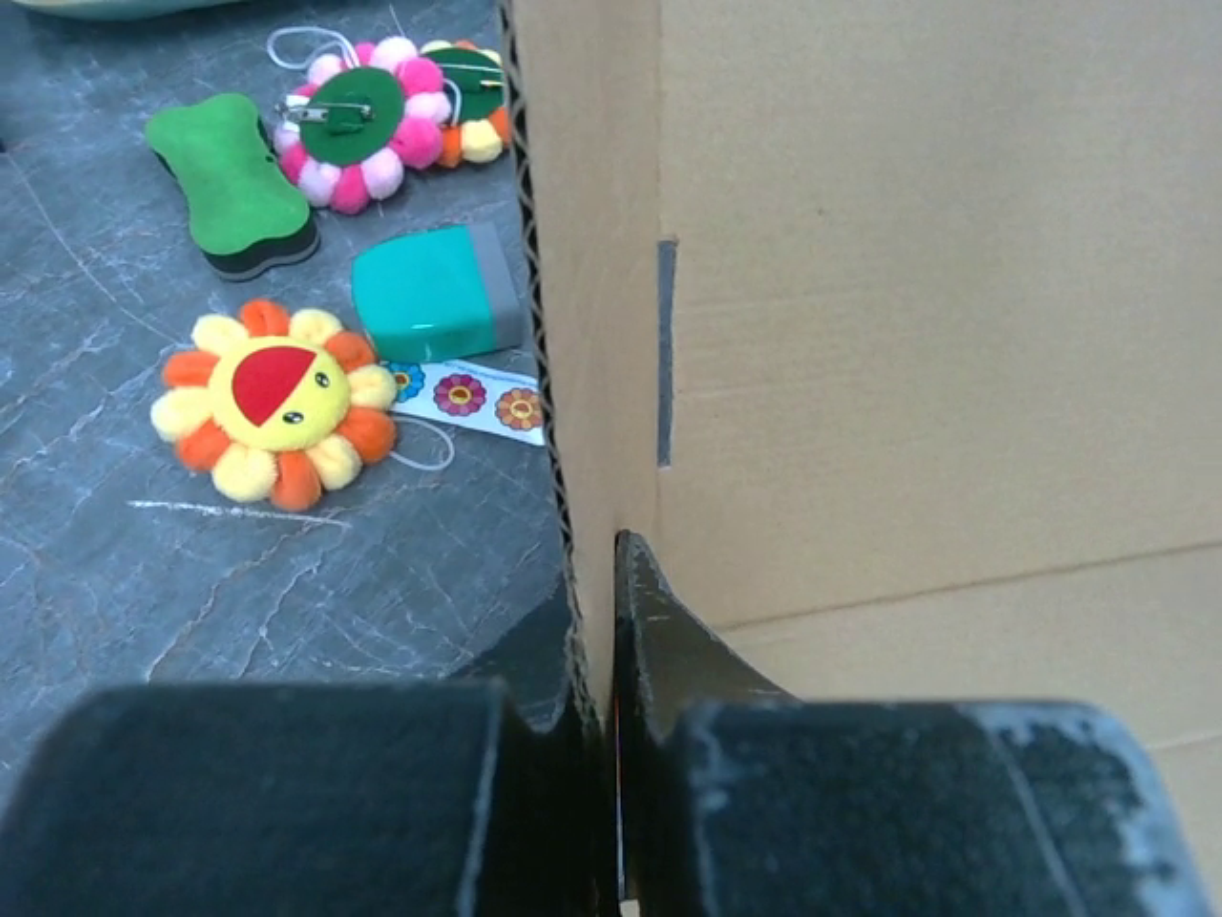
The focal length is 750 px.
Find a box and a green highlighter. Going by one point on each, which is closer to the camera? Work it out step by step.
Box: pixel (905, 438), depth ≈ 20.7 cm
Green highlighter: pixel (434, 297), depth ≈ 24.7 cm
Depths: 20.7 < 24.7
Answer: box
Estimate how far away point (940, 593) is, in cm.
23.6
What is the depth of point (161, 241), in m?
0.268
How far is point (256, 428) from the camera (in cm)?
22.0
